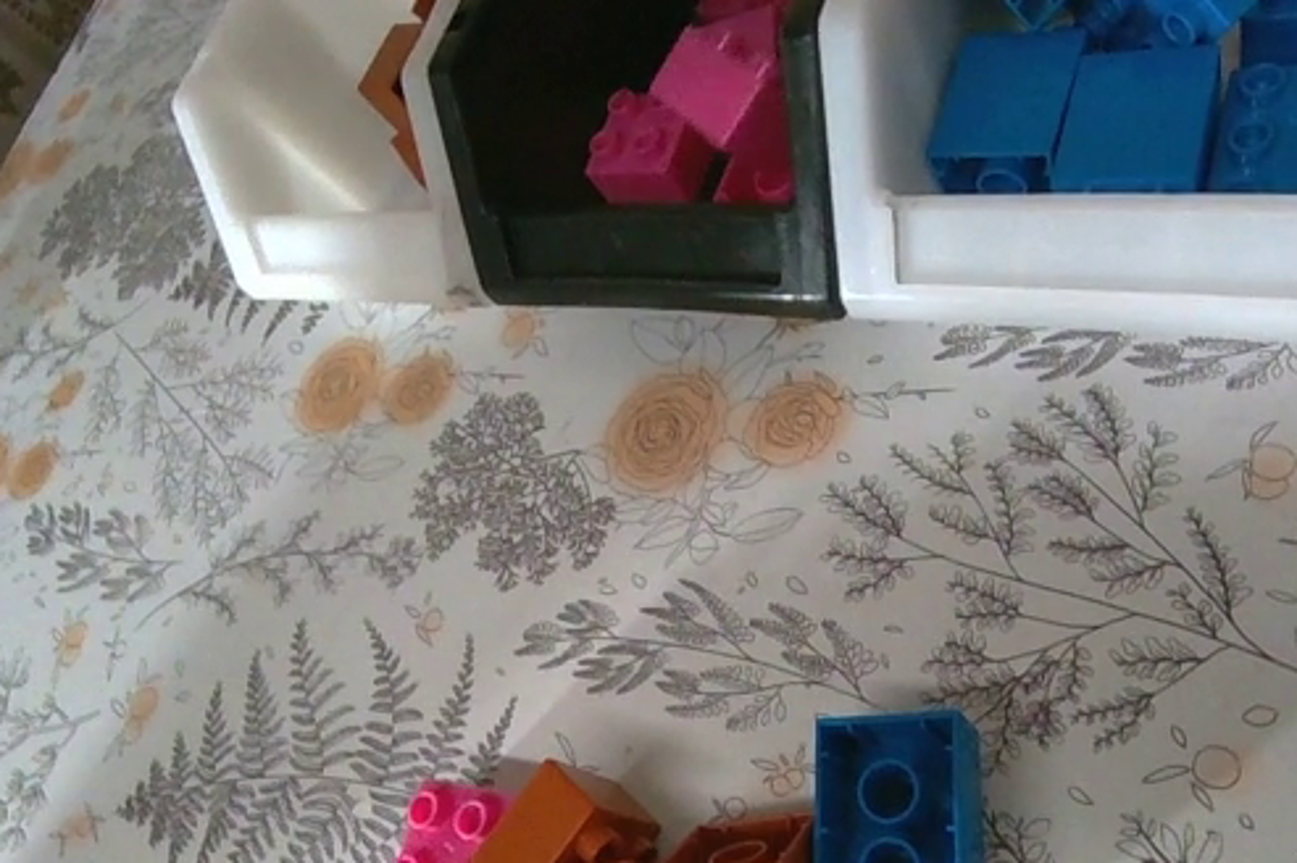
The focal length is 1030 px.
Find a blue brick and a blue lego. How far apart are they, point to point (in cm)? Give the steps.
Blue brick: at (898, 793), depth ≈ 21.7 cm
Blue lego: at (1008, 82), depth ≈ 25.3 cm
Gap in the image plane ≈ 17.0 cm
Depth gap = 25.3 - 21.7 = 3.6 cm
Total distance = √(gap in the image plane² + depth gap²) = √(17.0² + 3.6²) = 17.4 cm
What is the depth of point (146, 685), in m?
0.357
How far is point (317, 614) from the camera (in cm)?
33.5
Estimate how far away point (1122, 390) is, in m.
0.249
